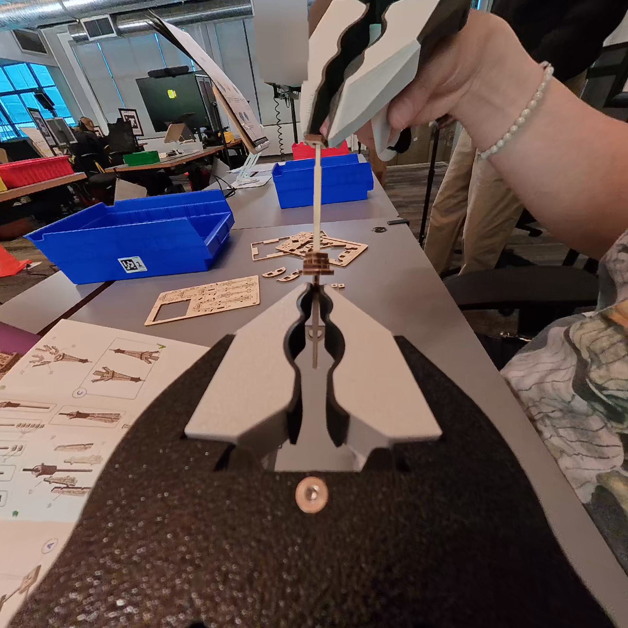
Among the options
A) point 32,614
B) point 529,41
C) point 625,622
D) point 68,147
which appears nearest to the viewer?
point 32,614

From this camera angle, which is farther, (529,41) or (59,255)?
(529,41)

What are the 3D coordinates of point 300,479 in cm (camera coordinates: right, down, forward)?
(-0.3, 3.3, 5.2)

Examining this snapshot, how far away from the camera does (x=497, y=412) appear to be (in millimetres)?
224

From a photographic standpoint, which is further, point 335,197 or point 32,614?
point 335,197

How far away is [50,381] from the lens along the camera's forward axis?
0.772ft

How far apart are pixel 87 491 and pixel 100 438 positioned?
0.117 ft

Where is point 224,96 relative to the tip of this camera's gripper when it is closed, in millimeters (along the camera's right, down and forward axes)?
(-318, -758, 785)

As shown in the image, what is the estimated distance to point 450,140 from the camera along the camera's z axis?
431.0 cm

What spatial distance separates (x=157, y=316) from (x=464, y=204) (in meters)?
1.303

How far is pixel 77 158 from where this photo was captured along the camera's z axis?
358.3cm

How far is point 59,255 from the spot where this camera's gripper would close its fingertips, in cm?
55.3

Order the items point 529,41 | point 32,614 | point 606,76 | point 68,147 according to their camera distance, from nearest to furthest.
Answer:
point 32,614 → point 529,41 → point 606,76 → point 68,147

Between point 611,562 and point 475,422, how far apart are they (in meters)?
0.187

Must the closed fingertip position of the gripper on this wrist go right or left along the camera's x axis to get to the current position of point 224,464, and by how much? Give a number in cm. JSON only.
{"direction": "left", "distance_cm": 2.0}

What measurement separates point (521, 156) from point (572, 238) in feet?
0.370

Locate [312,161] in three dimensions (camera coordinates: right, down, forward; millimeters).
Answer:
(-6, -523, 902)

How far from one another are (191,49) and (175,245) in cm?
93.8

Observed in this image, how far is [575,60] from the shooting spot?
72.8 centimetres

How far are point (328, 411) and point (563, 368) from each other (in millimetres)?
238

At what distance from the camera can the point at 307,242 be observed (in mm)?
555

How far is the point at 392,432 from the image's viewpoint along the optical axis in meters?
0.065

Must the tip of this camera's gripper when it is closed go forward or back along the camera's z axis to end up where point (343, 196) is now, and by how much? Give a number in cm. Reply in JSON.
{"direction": "forward", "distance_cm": 63.8}

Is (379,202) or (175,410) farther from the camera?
(379,202)

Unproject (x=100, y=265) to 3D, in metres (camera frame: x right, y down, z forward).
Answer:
(-0.390, -0.089, 0.481)

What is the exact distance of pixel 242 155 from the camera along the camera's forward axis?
4522mm

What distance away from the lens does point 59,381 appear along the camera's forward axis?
9.35 inches
